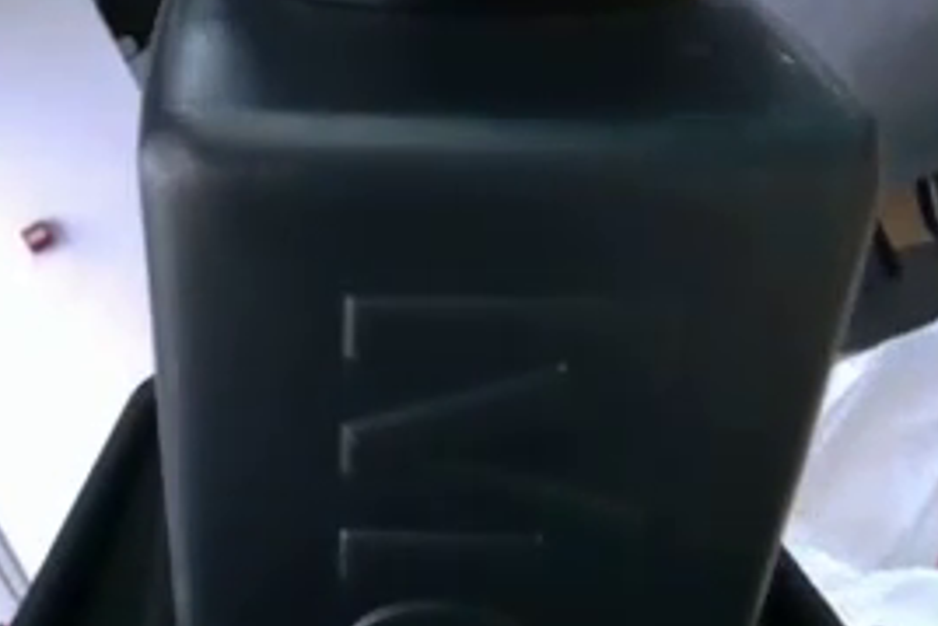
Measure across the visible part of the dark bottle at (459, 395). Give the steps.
Physical size ≈ 3.5 cm
Opposite edges: (159, 395), (817, 395)
Apparent size = 817 - 159 = 658 px
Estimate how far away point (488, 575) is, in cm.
6.7
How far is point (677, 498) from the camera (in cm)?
6.4
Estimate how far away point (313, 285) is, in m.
0.057
